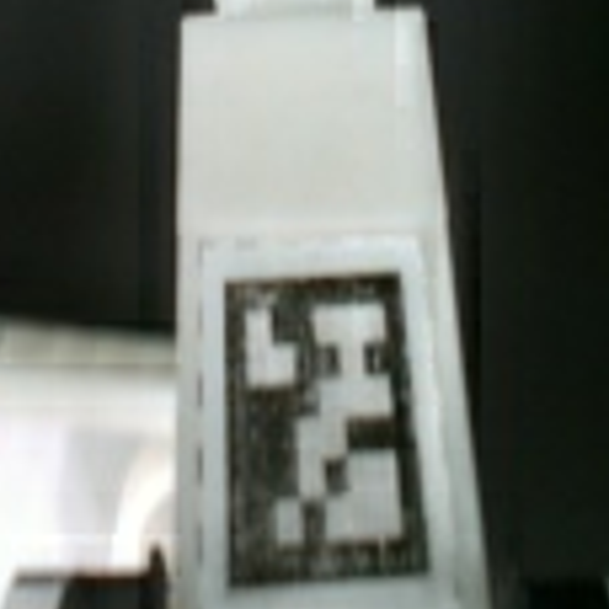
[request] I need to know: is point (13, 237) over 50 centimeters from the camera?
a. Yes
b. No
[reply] b. No
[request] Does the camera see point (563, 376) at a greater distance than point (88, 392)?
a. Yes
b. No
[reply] a. Yes
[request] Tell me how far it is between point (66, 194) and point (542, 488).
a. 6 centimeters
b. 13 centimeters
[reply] b. 13 centimeters
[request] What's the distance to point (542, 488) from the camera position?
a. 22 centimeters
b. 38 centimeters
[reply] a. 22 centimeters
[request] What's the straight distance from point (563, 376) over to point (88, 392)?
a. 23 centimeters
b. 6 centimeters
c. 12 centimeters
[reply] c. 12 centimeters
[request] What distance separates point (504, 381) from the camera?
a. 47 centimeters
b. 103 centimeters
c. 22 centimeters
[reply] c. 22 centimeters
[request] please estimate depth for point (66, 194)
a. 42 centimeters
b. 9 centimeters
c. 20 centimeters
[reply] c. 20 centimeters
